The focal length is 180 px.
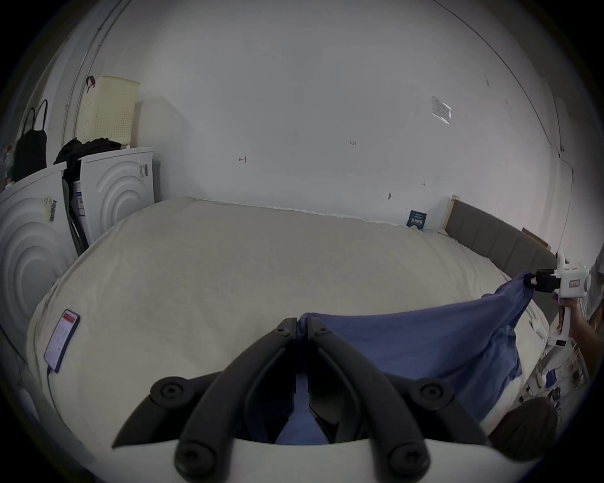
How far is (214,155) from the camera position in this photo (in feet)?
3.10

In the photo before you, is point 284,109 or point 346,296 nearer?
point 346,296

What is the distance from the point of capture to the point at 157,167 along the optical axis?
0.92m

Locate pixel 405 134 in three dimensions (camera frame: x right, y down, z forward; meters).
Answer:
(0.693, -0.726, 0.930)

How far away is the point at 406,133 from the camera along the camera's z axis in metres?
0.93

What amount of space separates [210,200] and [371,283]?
3.543ft

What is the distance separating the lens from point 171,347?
0.696 feet

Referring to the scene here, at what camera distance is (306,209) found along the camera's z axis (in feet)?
3.74

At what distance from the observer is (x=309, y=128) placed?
0.91 metres

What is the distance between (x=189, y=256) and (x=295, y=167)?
2.648ft

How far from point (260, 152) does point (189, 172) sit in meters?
0.50

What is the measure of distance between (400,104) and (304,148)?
0.75 meters

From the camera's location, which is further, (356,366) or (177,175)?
(177,175)

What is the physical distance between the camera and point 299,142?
0.95 m

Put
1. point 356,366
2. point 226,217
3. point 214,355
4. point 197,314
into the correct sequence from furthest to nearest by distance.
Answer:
point 226,217, point 197,314, point 214,355, point 356,366

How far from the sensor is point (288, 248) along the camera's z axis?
57.8 centimetres

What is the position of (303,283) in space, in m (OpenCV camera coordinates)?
(0.003, 0.102, 0.434)

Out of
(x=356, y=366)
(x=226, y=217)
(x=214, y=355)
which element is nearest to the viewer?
(x=356, y=366)

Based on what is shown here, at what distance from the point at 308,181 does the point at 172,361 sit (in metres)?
1.06

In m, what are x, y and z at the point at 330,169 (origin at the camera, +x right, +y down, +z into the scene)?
(0.174, -0.451, 1.031)

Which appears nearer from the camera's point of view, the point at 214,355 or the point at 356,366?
the point at 356,366

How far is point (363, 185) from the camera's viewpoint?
1084mm

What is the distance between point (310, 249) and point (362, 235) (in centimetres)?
34.2
